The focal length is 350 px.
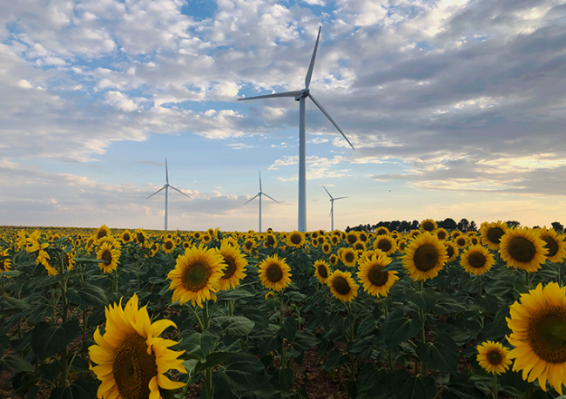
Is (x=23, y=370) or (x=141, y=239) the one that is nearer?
(x=23, y=370)

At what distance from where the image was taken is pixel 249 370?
11.0 ft

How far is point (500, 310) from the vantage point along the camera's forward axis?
448 centimetres

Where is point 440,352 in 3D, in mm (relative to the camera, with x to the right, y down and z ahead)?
(1808, 1758, 4023)

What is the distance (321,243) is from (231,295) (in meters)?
11.6

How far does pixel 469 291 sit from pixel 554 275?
2093mm

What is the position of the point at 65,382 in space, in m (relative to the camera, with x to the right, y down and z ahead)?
(-2.91, 2.46, 4.69)

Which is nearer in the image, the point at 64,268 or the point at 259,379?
the point at 259,379

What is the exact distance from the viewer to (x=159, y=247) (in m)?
13.6

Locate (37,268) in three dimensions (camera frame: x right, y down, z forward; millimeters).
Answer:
(-3423, 963, 4867)

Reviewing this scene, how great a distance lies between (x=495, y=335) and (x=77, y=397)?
538 cm

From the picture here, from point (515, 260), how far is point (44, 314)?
7006mm

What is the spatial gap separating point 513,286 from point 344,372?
3516 mm

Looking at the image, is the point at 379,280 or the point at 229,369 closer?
the point at 229,369

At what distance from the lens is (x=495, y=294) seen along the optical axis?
16.5ft

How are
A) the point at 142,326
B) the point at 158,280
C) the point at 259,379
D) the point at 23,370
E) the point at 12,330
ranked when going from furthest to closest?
the point at 12,330 > the point at 158,280 > the point at 23,370 > the point at 259,379 > the point at 142,326

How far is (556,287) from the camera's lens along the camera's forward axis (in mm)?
2688

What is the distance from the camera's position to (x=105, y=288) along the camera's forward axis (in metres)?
7.48

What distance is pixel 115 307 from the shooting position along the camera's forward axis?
2129 mm

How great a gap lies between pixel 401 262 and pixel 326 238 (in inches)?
424

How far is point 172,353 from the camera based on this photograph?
1717 mm

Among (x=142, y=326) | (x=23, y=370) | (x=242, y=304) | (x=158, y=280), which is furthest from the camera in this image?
(x=158, y=280)

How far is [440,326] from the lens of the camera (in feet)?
15.8
